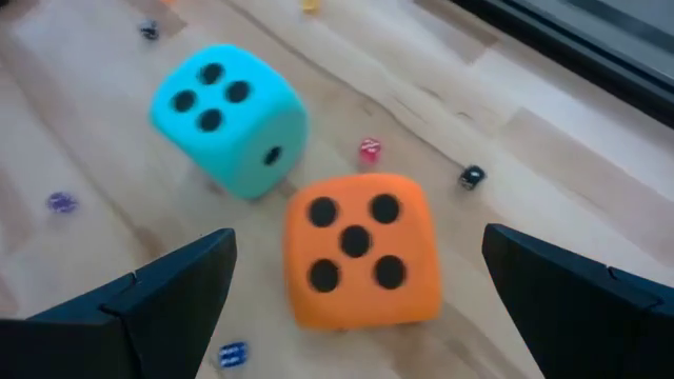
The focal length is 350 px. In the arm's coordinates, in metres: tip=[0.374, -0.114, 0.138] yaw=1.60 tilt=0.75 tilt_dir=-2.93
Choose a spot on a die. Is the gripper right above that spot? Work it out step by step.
Die: pixel (358, 251)
Going straight down, the gripper lands at: (379, 274)
Error right in the image ≈ -0.010 m
Error up in the image ≈ 0.011 m
Image right, in the arm's axes = (cos(yaw), sin(yaw)) = (cos(1.60), sin(1.60)) = (-0.029, 1.000)
Image up, in the arm's axes = (-sin(yaw), cos(yaw)) = (-1.000, -0.029)
Move = error right × image right + error up × image up = -0.010 × (-0.029, 1.000) + 0.011 × (-1.000, -0.029) = (-0.011, -0.010) m
Target = tip + move = (0.374, -0.114) + (-0.011, -0.010) = (0.363, -0.124) m
Length of the move = √((-0.011)² + (-0.010)²) = 0.015 m
Lined up (within 0.02 m)? 0.015 < 0.02, so yes
